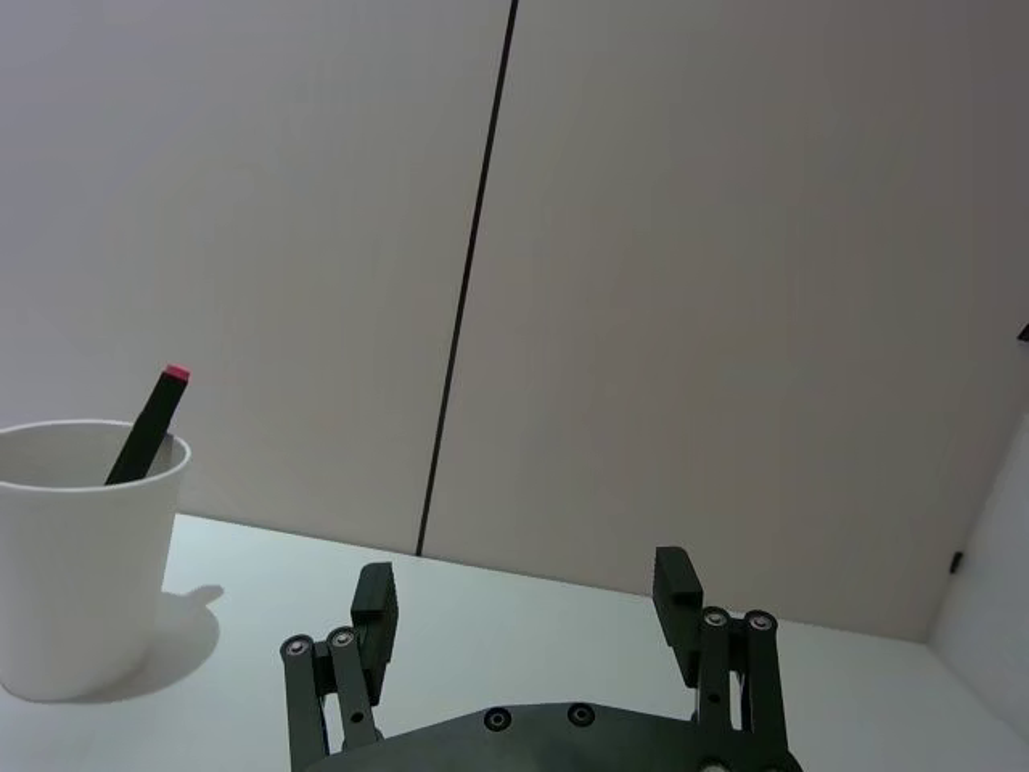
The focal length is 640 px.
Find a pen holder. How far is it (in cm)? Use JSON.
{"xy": [81, 555], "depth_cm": 27.7}
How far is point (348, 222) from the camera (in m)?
0.424
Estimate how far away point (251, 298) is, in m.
0.443
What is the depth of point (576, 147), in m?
0.404
